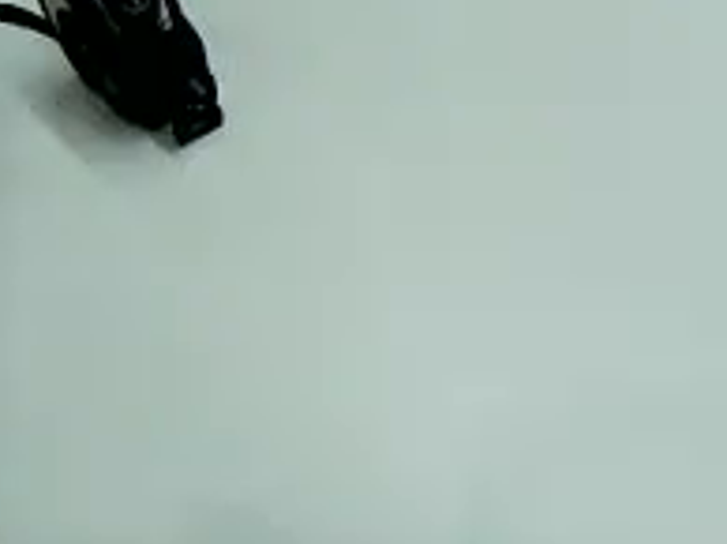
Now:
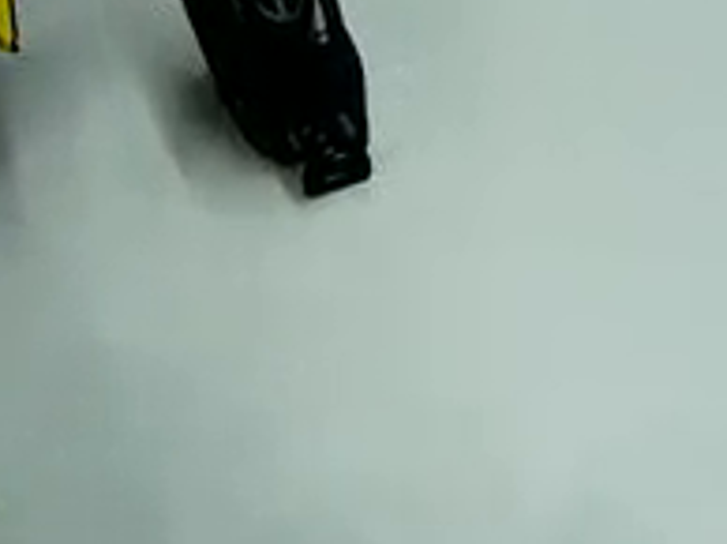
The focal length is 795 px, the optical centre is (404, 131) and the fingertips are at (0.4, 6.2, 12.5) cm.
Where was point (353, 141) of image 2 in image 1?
[206, 98]
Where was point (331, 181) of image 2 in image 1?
[195, 130]
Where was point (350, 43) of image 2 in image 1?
[190, 27]
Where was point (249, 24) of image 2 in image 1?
[114, 18]
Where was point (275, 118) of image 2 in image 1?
[142, 91]
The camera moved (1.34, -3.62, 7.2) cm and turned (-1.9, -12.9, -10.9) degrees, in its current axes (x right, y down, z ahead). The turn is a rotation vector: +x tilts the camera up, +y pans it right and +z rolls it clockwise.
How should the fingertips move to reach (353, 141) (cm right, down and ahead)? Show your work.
In image 1: (206, 98)
Lens distortion: small
Corrected for the turn = (206, 98) rotated by (1.9, 12.9, 10.9) degrees = (400, 54)
Disparity in y = 54 - 141 = -87 px
Pixels from centre = 54 - 131 = -77 px
Depth = (focal length * move down - pixels from centre * move ahead) / disparity = (795 * (-3.62) - (-77) * 7.2) / (-87) = (-2877.9 - (-554.4)) / (-87) = -2323.5 / (-87) = 26.7 cm
Right of the camera = (x - centre x) * depth / focal length = (353 - 404) * 26.7 / 795 = -1.7 cm
Down from the camera = (y - centre y) * depth / focal length = (141 - 131) * 26.7 / 795 = 0.3 cm
Offset = (right, down, depth) - fingertips = (-1.7, 0.3, 26.7) - (0.4, 6.2, 12.5) = (-2.1, -5.9, 14.2) cm
Between the fingers? no
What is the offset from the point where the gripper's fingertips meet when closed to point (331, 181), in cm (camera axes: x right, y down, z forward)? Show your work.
In image 1: (195, 130)
Lens distortion: small
Corrected for the turn = (195, 130) rotated by (1.9, 12.9, 10.9) degrees = (384, 83)
Disparity in y = 83 - 181 = -98 px
Pixels from centre = 83 - 131 = -48 px
Depth = (focal length * move down - pixels from centre * move ahead) / disparity = (795 * (-3.62) - (-48) * 7.2) / (-98) = (-2877.9 - (-345.6)) / (-98) = -2532.3 / (-98) = 25.8 cm
Right of the camera = (x - centre x) * depth / focal length = (331 - 404) * 25.8 / 795 = -2.4 cm
Down from the camera = (y - centre y) * depth / focal length = (181 - 131) * 25.8 / 795 = 1.6 cm
Offset = (right, down, depth) - fingertips = (-2.4, 1.6, 25.8) - (0.4, 6.2, 12.5) = (-2.8, -4.6, 13.3) cm
Between the fingers? no
